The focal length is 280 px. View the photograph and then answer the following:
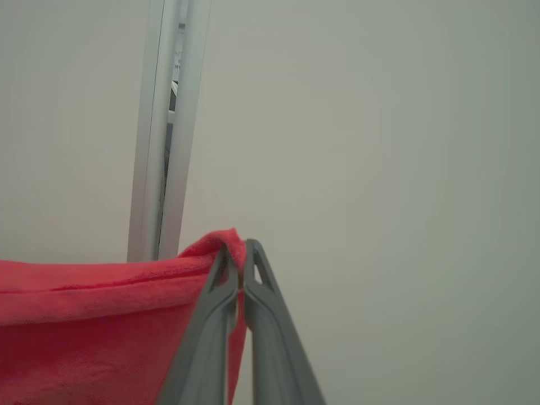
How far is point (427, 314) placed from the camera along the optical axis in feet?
1.277

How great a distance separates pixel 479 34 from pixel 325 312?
1.276 ft

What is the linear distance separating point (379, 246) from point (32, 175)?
19.07 inches

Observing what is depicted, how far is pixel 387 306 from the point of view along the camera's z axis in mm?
393

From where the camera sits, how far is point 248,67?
0.354m

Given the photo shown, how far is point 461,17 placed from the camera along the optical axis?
35.3 centimetres

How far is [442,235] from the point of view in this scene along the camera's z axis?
0.377 meters

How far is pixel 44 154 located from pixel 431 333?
58.3cm

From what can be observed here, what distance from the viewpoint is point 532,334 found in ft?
1.243

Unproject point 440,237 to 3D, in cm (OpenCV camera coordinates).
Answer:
(21.7, 4.6, 37.7)

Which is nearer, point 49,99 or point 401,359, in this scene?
point 49,99

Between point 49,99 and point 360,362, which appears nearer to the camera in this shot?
point 49,99

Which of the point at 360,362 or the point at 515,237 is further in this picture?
the point at 360,362

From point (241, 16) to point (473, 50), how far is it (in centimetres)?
27.4

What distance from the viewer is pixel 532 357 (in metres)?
0.382

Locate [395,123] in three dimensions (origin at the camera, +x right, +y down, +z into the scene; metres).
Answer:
(0.152, -0.096, 0.369)

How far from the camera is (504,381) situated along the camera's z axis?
390 millimetres

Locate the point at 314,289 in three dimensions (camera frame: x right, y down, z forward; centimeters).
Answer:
(6.1, 12.4, 39.3)

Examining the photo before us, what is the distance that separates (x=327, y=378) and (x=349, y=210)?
0.851 ft

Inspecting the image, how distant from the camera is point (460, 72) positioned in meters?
0.360

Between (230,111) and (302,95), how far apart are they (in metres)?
0.091
